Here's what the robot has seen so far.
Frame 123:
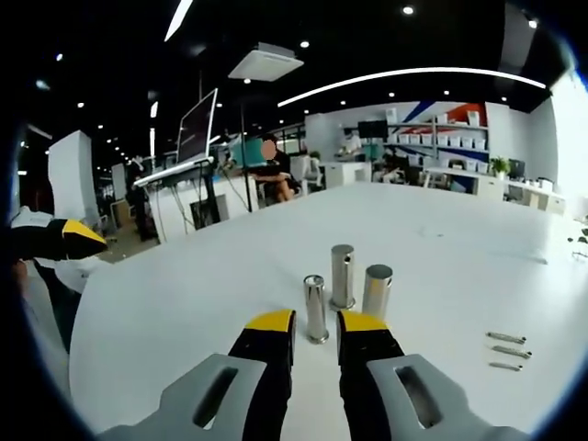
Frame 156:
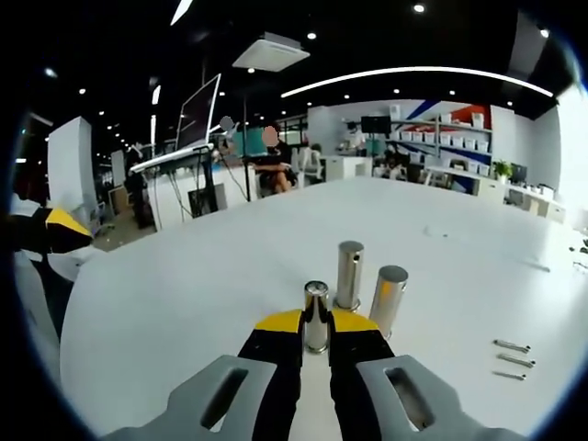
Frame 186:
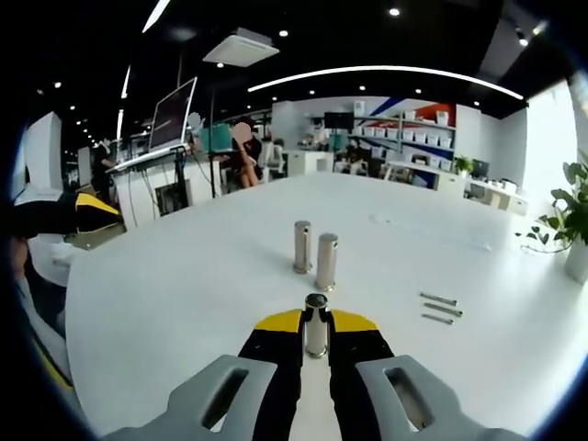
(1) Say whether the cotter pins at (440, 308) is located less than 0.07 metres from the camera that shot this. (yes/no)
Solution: No.
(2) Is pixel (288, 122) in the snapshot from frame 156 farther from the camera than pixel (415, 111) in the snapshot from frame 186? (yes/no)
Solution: Yes.
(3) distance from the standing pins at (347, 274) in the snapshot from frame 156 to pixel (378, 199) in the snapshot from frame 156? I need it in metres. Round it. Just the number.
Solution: 0.4
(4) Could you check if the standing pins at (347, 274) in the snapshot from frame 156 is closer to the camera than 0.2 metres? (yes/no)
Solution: Yes.
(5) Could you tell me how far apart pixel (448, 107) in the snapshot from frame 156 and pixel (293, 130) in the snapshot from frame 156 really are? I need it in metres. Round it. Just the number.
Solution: 4.6
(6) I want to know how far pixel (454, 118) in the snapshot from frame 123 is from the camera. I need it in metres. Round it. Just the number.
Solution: 3.2
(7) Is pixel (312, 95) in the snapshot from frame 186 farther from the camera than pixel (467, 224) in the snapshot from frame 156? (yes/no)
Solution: Yes.
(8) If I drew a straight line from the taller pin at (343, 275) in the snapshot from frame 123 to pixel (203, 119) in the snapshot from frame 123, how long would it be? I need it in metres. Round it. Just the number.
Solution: 0.7
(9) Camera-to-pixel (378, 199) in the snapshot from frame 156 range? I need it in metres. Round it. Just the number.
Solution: 0.5
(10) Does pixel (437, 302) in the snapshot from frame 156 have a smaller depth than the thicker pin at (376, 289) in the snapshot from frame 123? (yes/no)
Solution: No.
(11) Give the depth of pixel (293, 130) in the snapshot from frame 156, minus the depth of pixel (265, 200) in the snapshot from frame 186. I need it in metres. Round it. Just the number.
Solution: 5.1
